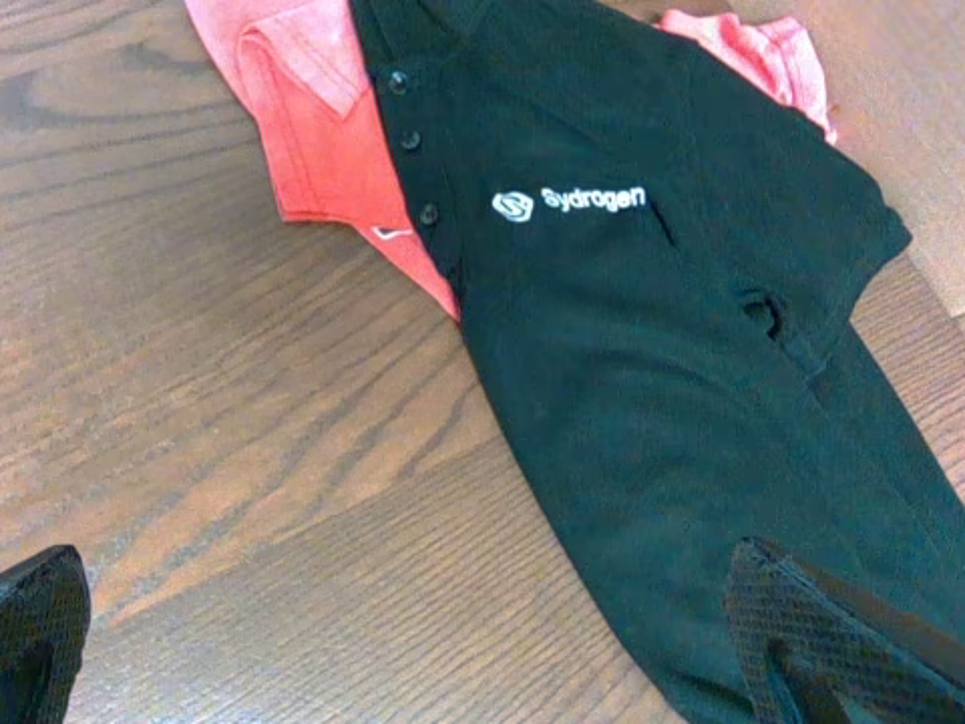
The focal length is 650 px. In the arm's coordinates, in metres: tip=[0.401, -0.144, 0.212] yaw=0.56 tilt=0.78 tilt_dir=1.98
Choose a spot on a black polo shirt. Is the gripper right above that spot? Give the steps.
Black polo shirt: at (658, 234)
Spot straight below the gripper: (332, 593)
Gap right in the image: about 0.169 m
Gap up in the image: about 0.185 m
Image right, in the arm's axes = (cos(yaw), sin(yaw)) = (cos(0.56), sin(0.56)) = (0.847, 0.531)
Image up, in the arm's axes = (-sin(yaw), cos(yaw)) = (-0.531, 0.847)
Move = gap right * image right + gap up * image up = 0.169 * (0.847, 0.531) + 0.185 * (-0.531, 0.847) = (0.045, 0.246) m
Goal = tip + move = (0.401, -0.144) + (0.045, 0.246) = (0.446, 0.102) m
Length of the move = sqrt(0.045^2 + 0.246^2) = 0.250 m
Lined up (within 0.02 m)? 0.250 >= 0.02, so no
